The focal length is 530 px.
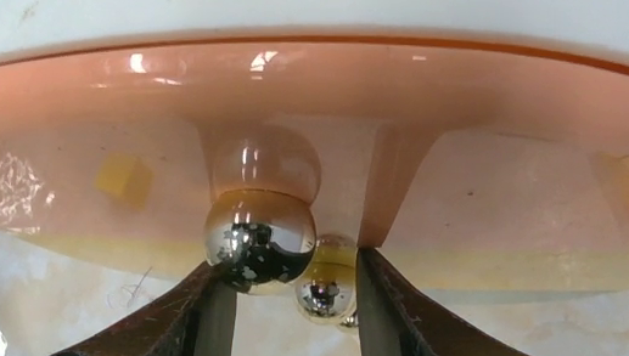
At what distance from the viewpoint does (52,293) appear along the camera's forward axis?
34.6 centimetres

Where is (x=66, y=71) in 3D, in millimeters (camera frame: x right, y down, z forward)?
(-40, -17, 85)

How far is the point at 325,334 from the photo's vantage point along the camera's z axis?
30.2 centimetres

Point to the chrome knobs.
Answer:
(260, 237)

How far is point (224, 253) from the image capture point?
0.12 meters

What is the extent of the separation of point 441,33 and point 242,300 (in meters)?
0.27

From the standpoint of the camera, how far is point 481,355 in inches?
3.04

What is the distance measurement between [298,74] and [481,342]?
0.169 ft

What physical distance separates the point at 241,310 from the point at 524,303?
163mm

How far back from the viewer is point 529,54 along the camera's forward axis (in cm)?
8.2

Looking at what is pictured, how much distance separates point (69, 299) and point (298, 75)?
32.0 cm

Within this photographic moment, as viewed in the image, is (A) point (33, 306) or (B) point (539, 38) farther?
(A) point (33, 306)

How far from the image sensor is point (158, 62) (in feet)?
0.27

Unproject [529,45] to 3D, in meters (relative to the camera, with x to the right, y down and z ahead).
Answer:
(0.033, -0.020, 0.081)

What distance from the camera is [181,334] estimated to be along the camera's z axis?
8.6cm

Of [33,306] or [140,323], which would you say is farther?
[33,306]

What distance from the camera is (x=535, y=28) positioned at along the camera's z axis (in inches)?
3.19
